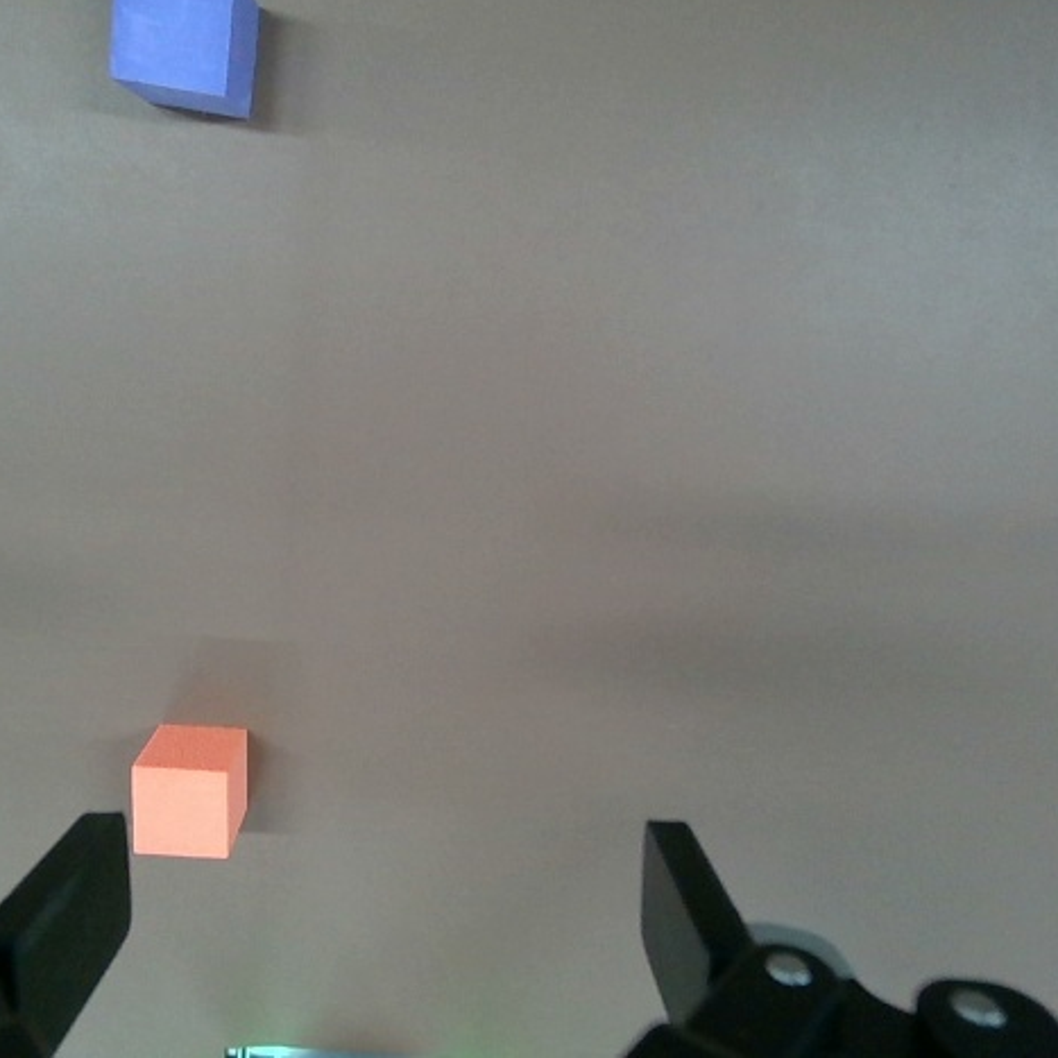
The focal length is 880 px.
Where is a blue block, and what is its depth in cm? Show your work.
Location: (186, 26)
Edge pixels: (114, 37), (254, 45)
Apparent size = √((254 − 114)² + (45 − 37)²) = 140 px
Physical size ≈ 7.1 cm
Depth = focal length × physical size ÷ apparent size = 880 × 7.1 ÷ 140 = 44.6 cm
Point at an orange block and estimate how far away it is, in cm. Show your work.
Location: (186, 780)
Edge pixels: (189, 726), (189, 855)
Apparent size = 855 − 726 = 129 px
Physical size ≈ 8.3 cm
Depth = focal length × physical size ÷ apparent size = 880 × 8.3 ÷ 129 = 56.6 cm
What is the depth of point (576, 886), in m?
0.634
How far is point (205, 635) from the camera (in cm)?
58.2
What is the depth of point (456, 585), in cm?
57.6
